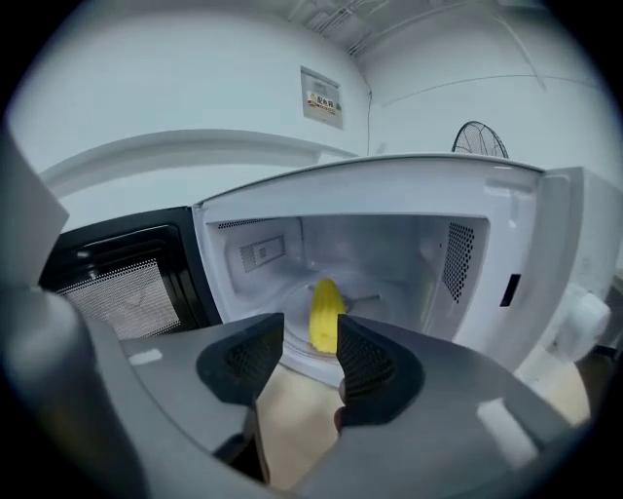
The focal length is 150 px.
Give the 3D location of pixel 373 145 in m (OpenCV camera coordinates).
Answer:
(0.638, -1.038, 1.303)

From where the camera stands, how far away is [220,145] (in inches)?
29.41

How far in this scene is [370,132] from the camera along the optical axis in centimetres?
128.3

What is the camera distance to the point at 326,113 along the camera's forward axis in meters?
1.005

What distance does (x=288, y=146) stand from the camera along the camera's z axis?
0.991 metres

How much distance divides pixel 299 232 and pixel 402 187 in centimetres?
38.0

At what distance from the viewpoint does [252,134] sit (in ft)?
2.436

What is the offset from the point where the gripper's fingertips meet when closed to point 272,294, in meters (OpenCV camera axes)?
(-0.083, 0.059, 0.210)

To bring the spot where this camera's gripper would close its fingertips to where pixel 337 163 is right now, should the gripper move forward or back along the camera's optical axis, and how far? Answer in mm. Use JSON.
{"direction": "back", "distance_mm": 25}

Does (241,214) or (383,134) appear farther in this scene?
(383,134)

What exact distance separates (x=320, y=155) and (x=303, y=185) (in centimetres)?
120.3

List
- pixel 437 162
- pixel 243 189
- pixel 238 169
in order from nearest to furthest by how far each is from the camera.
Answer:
pixel 437 162 → pixel 243 189 → pixel 238 169

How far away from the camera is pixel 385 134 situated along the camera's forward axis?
3.935 ft

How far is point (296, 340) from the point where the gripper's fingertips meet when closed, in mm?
126

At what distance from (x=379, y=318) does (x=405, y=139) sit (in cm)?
161.5

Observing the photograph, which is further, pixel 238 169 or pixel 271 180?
pixel 238 169

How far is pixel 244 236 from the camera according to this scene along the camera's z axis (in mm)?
269

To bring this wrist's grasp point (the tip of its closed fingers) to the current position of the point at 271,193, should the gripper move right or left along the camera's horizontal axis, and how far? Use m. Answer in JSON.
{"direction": "left", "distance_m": 0.027}

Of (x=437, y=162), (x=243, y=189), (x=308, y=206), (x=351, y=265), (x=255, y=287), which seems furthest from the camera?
(x=351, y=265)

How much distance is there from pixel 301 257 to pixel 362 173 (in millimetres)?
383

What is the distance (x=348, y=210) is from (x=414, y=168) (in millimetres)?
46

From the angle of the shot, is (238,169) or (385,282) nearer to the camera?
(385,282)

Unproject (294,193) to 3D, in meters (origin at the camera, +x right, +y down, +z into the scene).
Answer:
(-0.013, -0.038, 0.105)

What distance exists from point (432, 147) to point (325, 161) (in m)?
0.965

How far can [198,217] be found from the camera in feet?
0.593

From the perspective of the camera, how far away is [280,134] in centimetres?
81.6

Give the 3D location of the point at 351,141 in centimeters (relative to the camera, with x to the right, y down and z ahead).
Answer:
(36.8, -95.8, 117.8)
